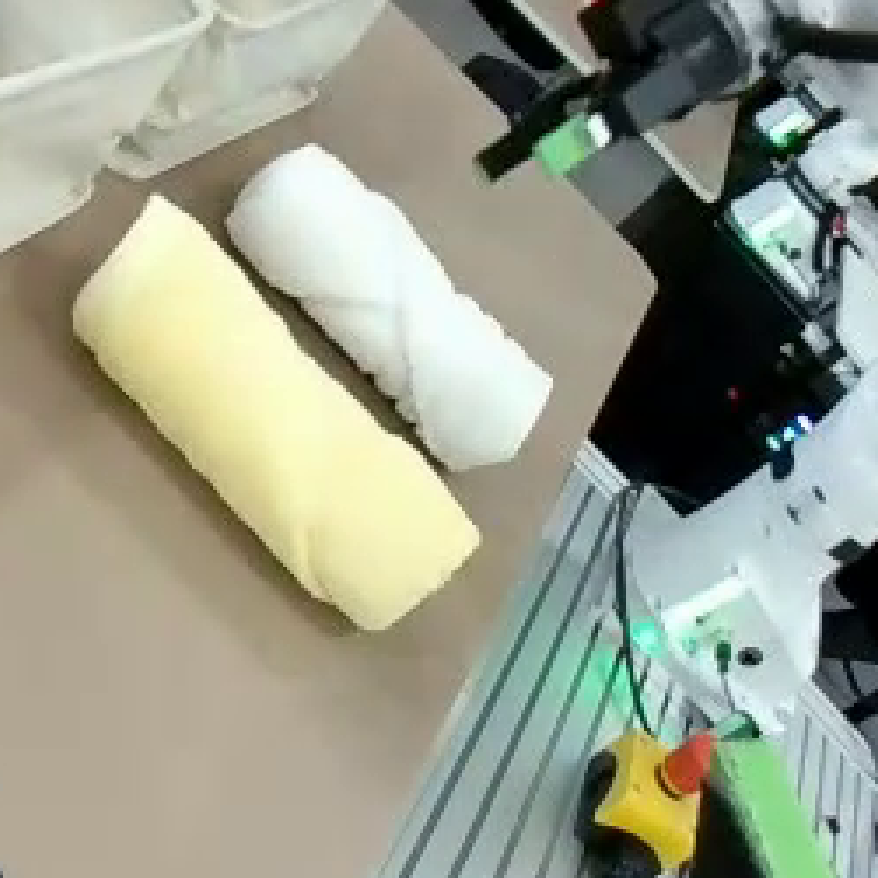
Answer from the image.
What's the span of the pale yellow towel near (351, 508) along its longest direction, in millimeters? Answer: Based on the photo, the length of the pale yellow towel near (351, 508) is estimated at 207mm.
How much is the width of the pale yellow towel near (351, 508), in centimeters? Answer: The real width of the pale yellow towel near (351, 508) is roughly 7cm.
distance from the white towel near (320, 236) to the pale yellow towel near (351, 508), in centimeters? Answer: From the white towel near (320, 236) to the pale yellow towel near (351, 508) it is 20cm.
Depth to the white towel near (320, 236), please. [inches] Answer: The camera is separated from the white towel near (320, 236) by 27in.
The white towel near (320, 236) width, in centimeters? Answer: The white towel near (320, 236) has a width of 7cm.
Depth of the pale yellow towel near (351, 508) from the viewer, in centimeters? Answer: The pale yellow towel near (351, 508) appears at a camera distance of 56cm.
